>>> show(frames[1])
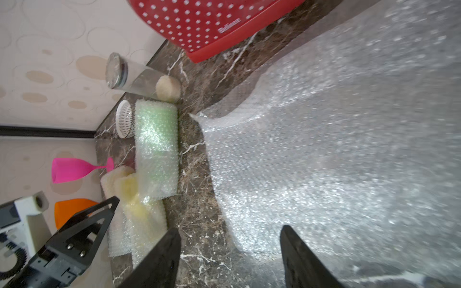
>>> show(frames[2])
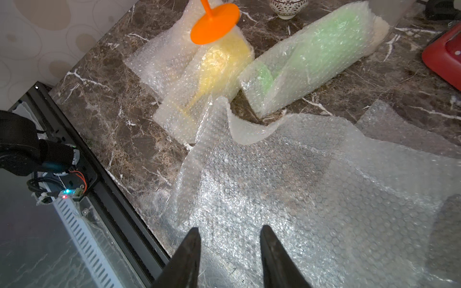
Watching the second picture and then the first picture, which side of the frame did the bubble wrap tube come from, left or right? right
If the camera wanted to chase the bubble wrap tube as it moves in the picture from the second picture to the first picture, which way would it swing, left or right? left
